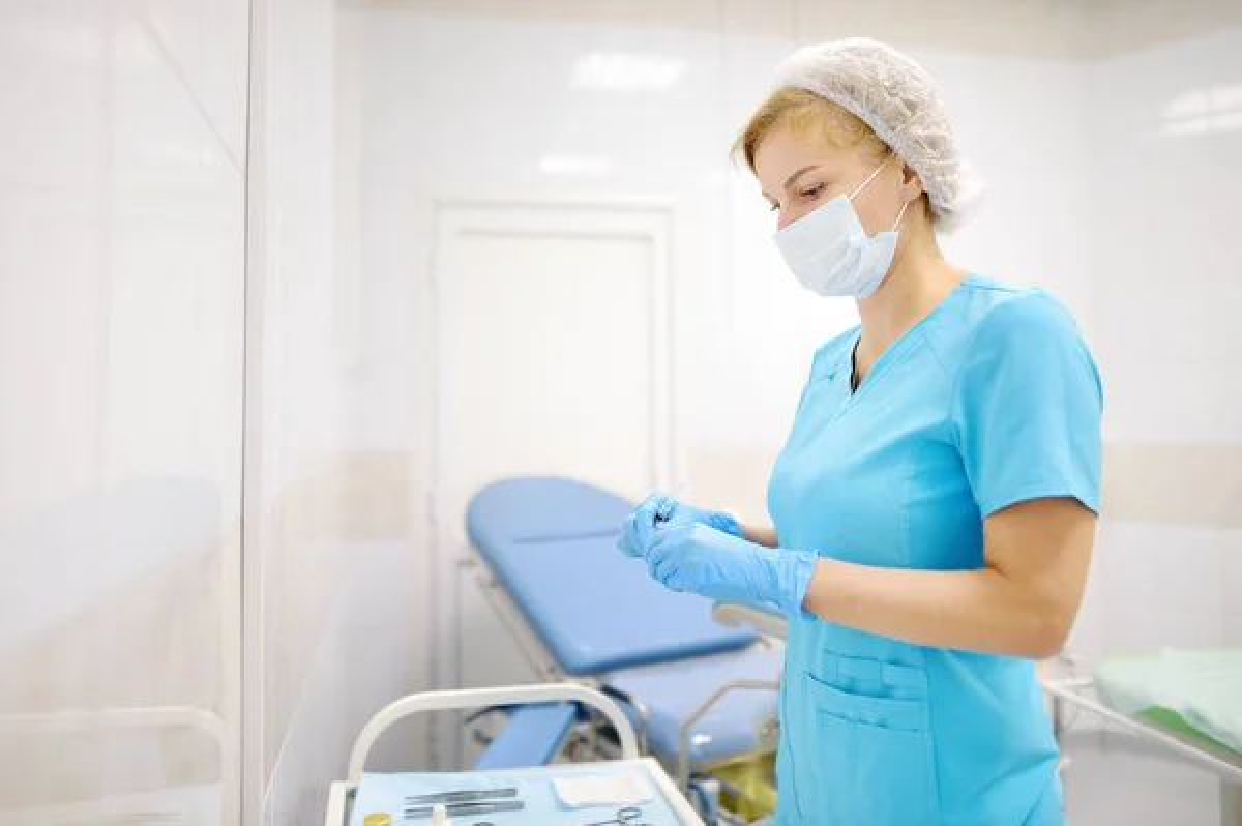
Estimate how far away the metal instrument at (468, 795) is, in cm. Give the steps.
Edges: (406, 799), (517, 792)
Physical size ≈ 16.0 cm
Apparent size = √((517 - 406)² + (799 - 792)²) = 111 px
Focal length ≈ 900 px
Distance from the camera = focal length × physical size / apparent size = 900 × 16.0 / 111 = 129.7 cm
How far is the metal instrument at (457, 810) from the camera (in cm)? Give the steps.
Edges: (404, 812), (524, 805)
Physical size ≈ 16.7 cm
Apparent size = √((524 - 404)² + (812 - 805)²) = 120 px
Distance from the camera = focal length × physical size / apparent size = 900 × 16.7 / 120 = 125.2 cm
